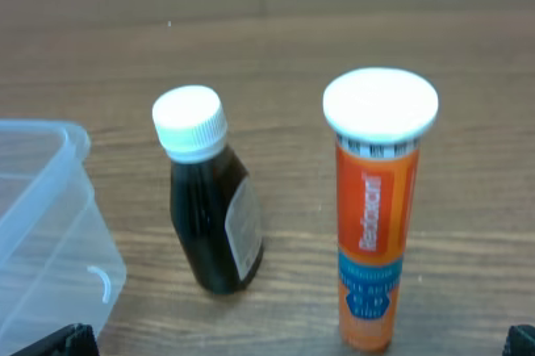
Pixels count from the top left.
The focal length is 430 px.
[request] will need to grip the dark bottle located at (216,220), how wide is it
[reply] 38 millimeters
